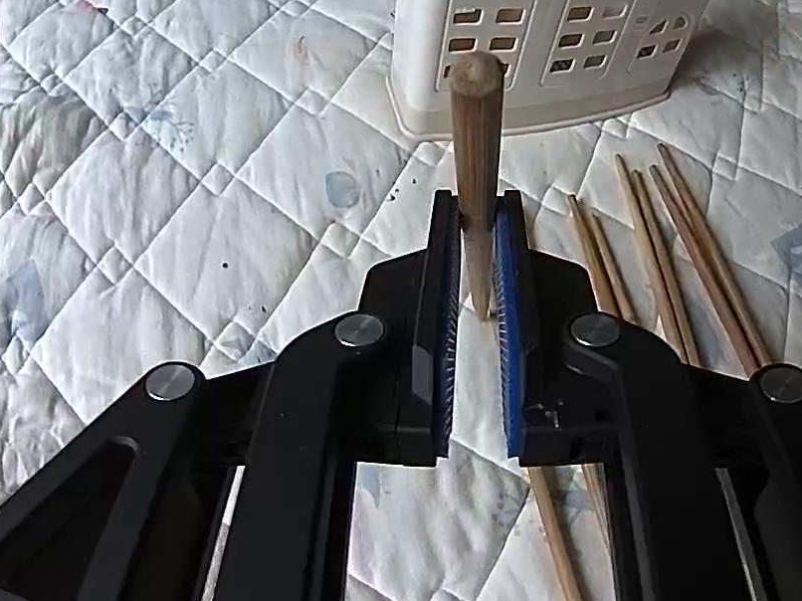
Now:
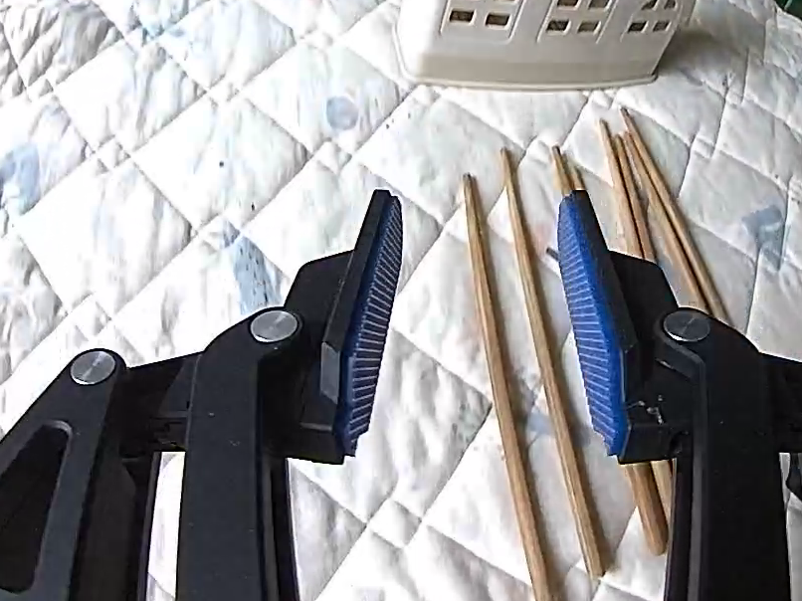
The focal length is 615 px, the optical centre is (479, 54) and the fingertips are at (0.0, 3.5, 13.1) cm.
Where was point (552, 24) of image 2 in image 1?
[555, 65]
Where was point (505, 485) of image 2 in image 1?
[549, 563]
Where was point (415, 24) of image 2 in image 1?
[409, 78]
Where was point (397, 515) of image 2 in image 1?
out of view
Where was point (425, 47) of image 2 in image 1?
[422, 105]
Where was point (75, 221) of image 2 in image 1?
[87, 344]
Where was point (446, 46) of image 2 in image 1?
[444, 101]
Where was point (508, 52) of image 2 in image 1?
[511, 97]
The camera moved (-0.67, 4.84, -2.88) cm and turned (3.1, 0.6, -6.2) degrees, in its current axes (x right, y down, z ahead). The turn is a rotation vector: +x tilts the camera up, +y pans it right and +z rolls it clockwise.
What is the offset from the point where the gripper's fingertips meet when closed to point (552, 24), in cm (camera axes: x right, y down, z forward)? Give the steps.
In image 1: (555, 65)
Lens distortion: small
With the camera's turn undone = (555, 65) rotated by (-3.1, -0.6, 6.2) degrees = (545, 106)
Disparity in y = 106 - 24 = 82 px
Pixels from centre = 106 - 54 = 52 px
Depth = (focal length * move down - pixels from centre * move ahead) / disparity = (615 * 4.84 - 52 * (-2.88)) / 82 = (2976.6 - (-149.76)) / 82 = 3126.36 / 82 = 38.1 cm
Right of the camera = (x - centre x) * depth / focal length = (552 - 479) * 38.1 / 615 = 4.5 cm
Down from the camera = (y - centre y) * depth / focal length = (24 - 54) * 38.1 / 615 = -1.9 cm
Offset = (right, down, depth) - fingertips = (4.5, -1.9, 38.1) - (0.0, 3.5, 13.1) = (4.5, -5.4, 25.0) cm
Between the fingers? no
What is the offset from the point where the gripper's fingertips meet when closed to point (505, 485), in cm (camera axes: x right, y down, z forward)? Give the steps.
In image 1: (549, 563)
Lens distortion: too large to triangulate
Depth ~ 20.9 cm
Right of the camera ~ 1.1 cm
Down from the camera ~ 17.9 cm
Offset = (right, down, depth) - fingertips = (1.1, 17.9, 20.9) - (0.0, 3.5, 13.1) = (1.1, 14.4, 7.8) cm
Between the fingers? no
